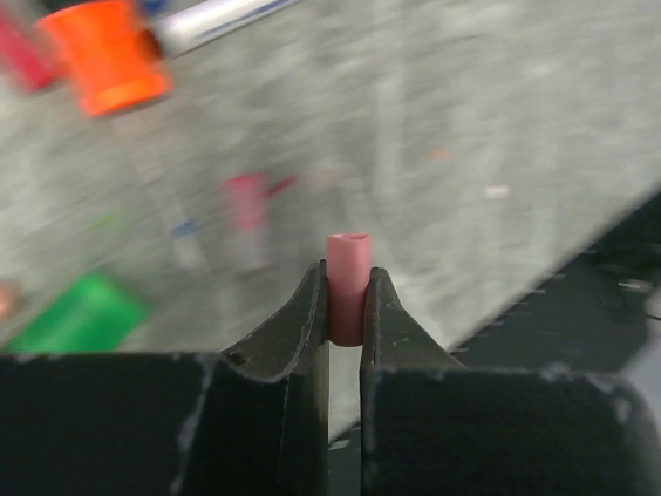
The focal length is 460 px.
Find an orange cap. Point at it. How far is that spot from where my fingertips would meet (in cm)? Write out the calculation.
Where the fingertips would meet: at (355, 276), depth ≈ 14.9 cm
Orange cap: at (97, 36), depth ≈ 15.0 cm
Ahead = object depth - fingertip depth = 15.0 - 14.9 = 0.1 cm
Right of the fingertips ≈ -8.5 cm
Down from the fingertips ≈ -7.9 cm
Total distance = sqrt(ahead^2 + right^2 + down^2) = sqrt(0.1^2 + (-8.5)^2 + (-7.9)^2) = 11.6 cm
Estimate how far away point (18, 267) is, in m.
0.157
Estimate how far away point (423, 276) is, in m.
0.254
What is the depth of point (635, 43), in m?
0.344
